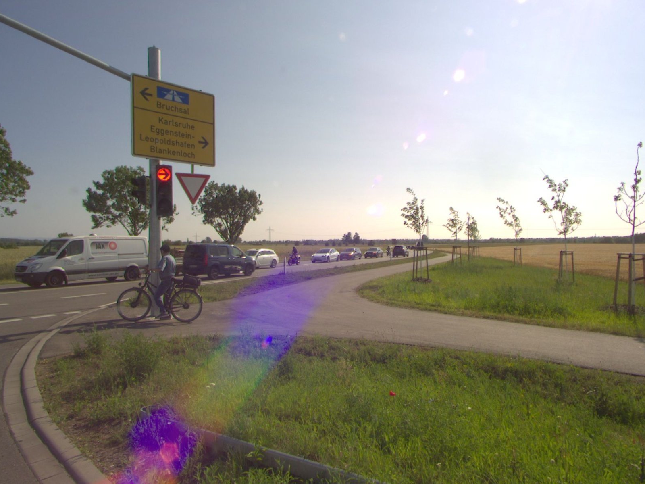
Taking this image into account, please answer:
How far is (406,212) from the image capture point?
21.8 m

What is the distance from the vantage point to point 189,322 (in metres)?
8.80

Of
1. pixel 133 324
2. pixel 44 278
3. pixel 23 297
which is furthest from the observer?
pixel 44 278

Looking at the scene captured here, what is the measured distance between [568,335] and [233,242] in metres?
46.1

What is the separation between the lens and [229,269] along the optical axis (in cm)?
2117

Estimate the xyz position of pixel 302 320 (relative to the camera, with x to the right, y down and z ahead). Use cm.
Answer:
(-48, 184, 961)

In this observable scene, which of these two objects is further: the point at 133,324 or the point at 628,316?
the point at 628,316

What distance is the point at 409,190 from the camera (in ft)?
70.9

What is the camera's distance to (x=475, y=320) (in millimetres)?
10171

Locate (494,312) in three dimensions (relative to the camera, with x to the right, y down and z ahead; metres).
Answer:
(4.80, 1.90, 11.08)

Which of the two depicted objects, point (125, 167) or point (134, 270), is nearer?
point (134, 270)

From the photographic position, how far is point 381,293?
15030 millimetres

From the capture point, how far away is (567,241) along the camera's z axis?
2162cm

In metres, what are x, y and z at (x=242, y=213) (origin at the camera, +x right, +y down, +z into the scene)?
(-9.86, -3.31, 49.02)

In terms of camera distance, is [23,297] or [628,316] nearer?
[628,316]

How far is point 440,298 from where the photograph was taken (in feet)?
48.0

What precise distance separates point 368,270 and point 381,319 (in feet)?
65.8

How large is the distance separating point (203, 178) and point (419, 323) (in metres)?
6.29

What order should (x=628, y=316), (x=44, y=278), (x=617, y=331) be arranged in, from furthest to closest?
(x=44, y=278), (x=628, y=316), (x=617, y=331)

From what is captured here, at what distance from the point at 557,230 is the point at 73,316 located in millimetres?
22830

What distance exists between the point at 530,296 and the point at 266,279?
1165cm

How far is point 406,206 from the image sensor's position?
21.8m

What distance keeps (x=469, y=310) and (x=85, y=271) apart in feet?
55.0
